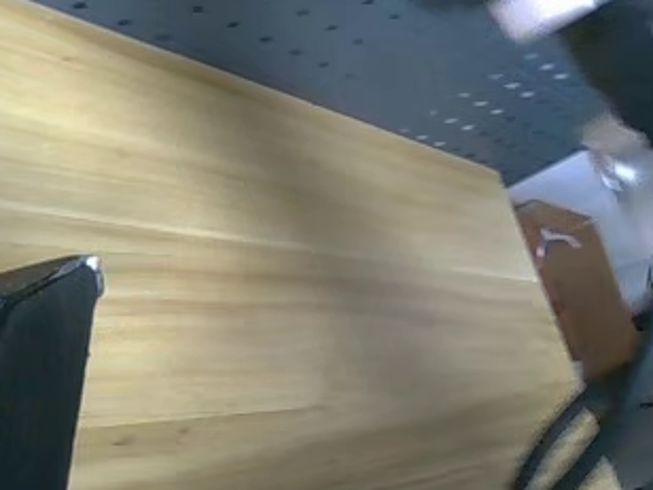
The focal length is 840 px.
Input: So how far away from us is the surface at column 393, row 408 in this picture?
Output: 0.421 metres
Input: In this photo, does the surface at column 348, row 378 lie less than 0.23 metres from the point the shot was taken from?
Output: nope
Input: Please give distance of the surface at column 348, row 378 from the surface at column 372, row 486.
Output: 0.051 metres
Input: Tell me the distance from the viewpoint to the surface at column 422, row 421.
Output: 0.435 metres
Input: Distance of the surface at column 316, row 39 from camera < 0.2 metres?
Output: nope
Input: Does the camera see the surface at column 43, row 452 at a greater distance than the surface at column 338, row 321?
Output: nope
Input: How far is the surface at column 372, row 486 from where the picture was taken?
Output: 0.384 metres
